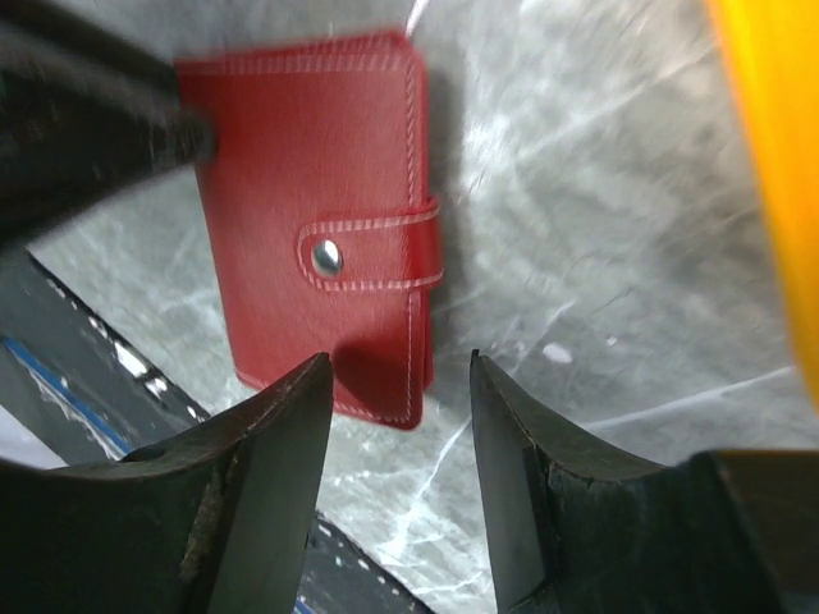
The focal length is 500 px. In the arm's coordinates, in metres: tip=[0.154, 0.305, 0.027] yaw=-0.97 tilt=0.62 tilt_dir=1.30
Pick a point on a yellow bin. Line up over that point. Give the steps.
Yellow bin: at (769, 37)
Spot straight below the gripper: (400, 366)
Offset right in the picture ≈ 0.072 m
Offset up in the picture ≈ 0.083 m
Picture right, in the arm's axes = (cos(yaw), sin(yaw)) = (cos(-0.97), sin(-0.97)) = (0.565, -0.825)
Picture up, in the arm's axes = (-sin(yaw), cos(yaw)) = (0.825, 0.565)
Move = offset right × picture right + offset up × picture up = 0.072 × (0.565, -0.825) + 0.083 × (0.825, 0.565) = (0.109, -0.013) m
Goal = tip + move = (0.154, 0.305) + (0.109, -0.013) = (0.263, 0.292) m
Distance to move = √(0.109² + (-0.013)²) = 0.110 m
Already lined up (within 0.02 m)? 0.110 ≥ 0.02, so no
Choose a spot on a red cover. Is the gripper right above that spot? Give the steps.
Red cover: at (320, 122)
Spot straight below the gripper: (400, 366)
Offset right in the picture ≈ -0.020 m
Offset up in the picture ≈ 0.068 m
Picture right, in the arm's axes = (cos(yaw), sin(yaw)) = (cos(-0.97), sin(-0.97)) = (0.565, -0.825)
Picture up, in the arm's axes = (-sin(yaw), cos(yaw)) = (0.825, 0.565)
Move = offset right × picture right + offset up × picture up = -0.020 × (0.565, -0.825) + 0.068 × (0.825, 0.565) = (0.045, 0.055) m
Goal = tip + move = (0.154, 0.305) + (0.045, 0.055) = (0.199, 0.360) m
Distance to move = √(0.045² + 0.055²) = 0.071 m
Lined up (within 0.02 m)? 0.071 ≥ 0.02, so no
